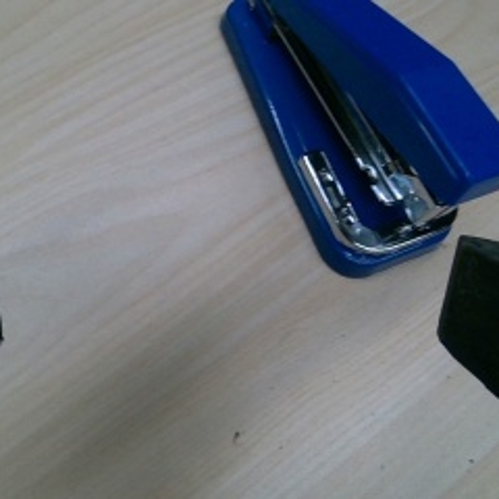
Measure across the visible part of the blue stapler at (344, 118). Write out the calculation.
Actual size ≈ 6.9 cm
Edge pixels: (274, 152), (455, 66)
Size in pixels = √((455 - 274)² + (152 - 66)²) = 200 px
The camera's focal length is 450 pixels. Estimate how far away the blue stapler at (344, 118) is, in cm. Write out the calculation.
Depth = focal length · actual size / size in pixels = 450 · 6.9 / 200 = 15.5 cm
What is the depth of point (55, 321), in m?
0.157
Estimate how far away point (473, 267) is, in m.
0.084
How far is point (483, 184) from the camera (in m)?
0.128
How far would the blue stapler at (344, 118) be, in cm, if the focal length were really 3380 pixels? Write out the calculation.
Depth = focal length · actual size / size in pixels = 3380 · 6.9 / 200 = 116.6 cm
